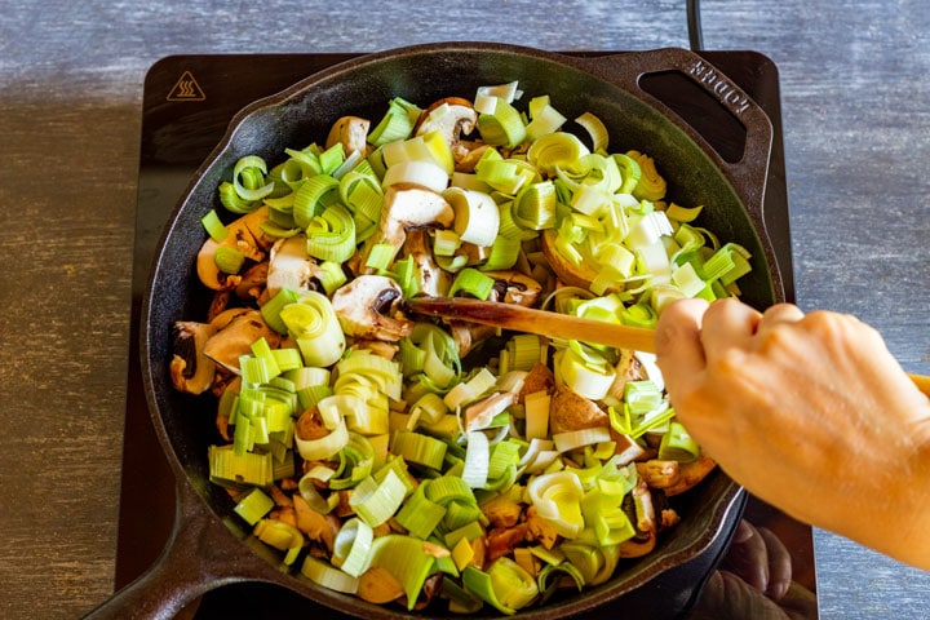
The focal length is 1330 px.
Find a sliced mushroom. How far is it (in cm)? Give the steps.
Location: (407, 216)
Edge pixels: (361, 252), (441, 195)
Apparent size = sqrt((441 - 361)**2 + (252 - 195)**2) = 98 px
Actual size ~ 4.8 cm
Distance from the camera = focal length * actual size / apparent size = 1330 * 4.8 / 98 = 65.1 cm
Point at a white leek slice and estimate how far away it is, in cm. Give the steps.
Location: (417, 175)
Edge pixels: (385, 173), (448, 177)
Apparent size = sqrt((448 - 385)**2 + (177 - 173)**2) = 63 px
Actual size ~ 3.1 cm
Distance from the camera = focal length * actual size / apparent size = 1330 * 3.1 / 63 = 65.4 cm
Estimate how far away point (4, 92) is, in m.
0.747
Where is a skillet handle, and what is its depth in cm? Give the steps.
Location: (717, 92)
Edge pixels: (624, 53), (766, 162)
Apparent size = sqrt((766 - 624)**2 + (162 - 53)**2) = 179 px
Actual size ~ 8.7 cm
Distance from the camera = focal length * actual size / apparent size = 1330 * 8.7 / 179 = 64.6 cm
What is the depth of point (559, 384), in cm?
63.5
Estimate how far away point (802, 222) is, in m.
0.718
